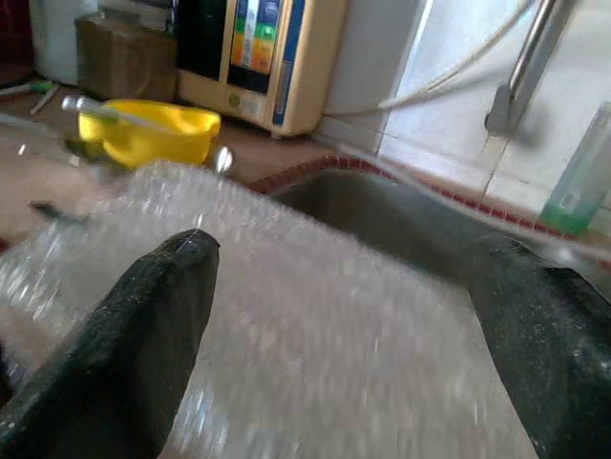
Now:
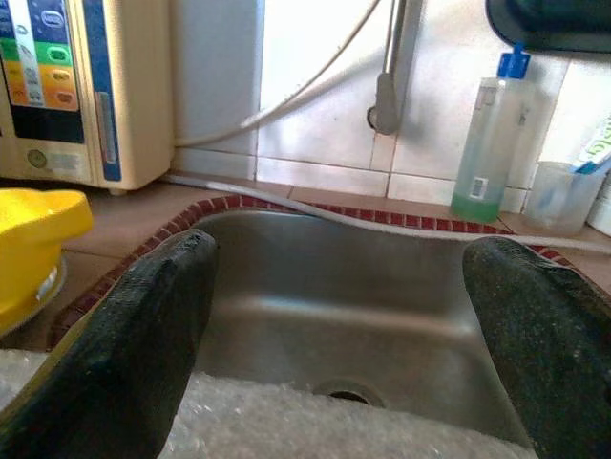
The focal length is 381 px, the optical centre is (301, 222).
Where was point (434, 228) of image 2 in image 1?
[517, 225]
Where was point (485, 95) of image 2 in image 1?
[600, 118]
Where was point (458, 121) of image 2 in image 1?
[571, 139]
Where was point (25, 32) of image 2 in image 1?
[252, 15]
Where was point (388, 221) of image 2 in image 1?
[475, 208]
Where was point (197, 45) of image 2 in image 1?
[360, 38]
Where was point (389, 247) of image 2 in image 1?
[471, 230]
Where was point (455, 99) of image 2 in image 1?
[573, 118]
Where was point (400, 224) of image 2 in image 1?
[485, 214]
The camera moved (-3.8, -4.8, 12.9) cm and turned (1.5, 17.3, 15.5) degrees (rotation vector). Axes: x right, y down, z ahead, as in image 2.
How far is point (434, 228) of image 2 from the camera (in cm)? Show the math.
Same point in image 1: (517, 225)
Lens distortion: small
Without the rotation = (517, 225) rotated by (-1.5, -17.3, -15.5) degrees = (380, 197)
Shift in x = 380 - 434 = -54 px
Pixels from centre = 380 - 301 = 79 px
Depth = (focal length · move right - pixels from centre · move ahead) / shift = (381 · (-3.8) - 79 · 12.9) / (-54) = (-1447.8 - 1019.1) / (-54) = -2466.9 / (-54) = 45.7 cm
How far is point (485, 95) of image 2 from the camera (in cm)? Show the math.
Same point in image 1: (600, 118)
Lens distortion: too large to triangulate
Depth by eye ≈ 44.5 cm
